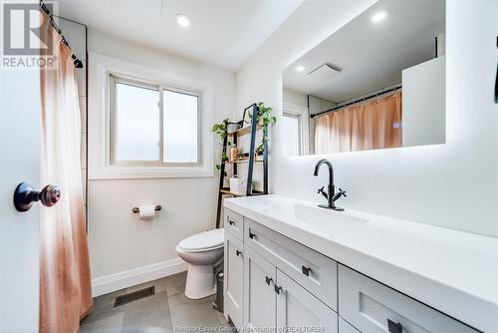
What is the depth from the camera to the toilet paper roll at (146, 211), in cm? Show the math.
Edges: (138, 211), (155, 211)
Physical size parallel to the image plane ≈ 16.4 cm
Apparent size = 155 - 138 = 17 px
Focal length ≈ 180 px
Depth = focal length · physical size / apparent size = 180 · 16.4 / 17 = 173.6 cm
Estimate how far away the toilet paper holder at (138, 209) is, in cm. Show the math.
Edges: (132, 210), (161, 207)
Physical size parallel to the image plane ≈ 29.0 cm
Apparent size = √((161 - 132)² + (210 - 207)²) = 29 px
Depth = focal length · physical size / apparent size = 180 · 29.0 / 29 = 180.0 cm
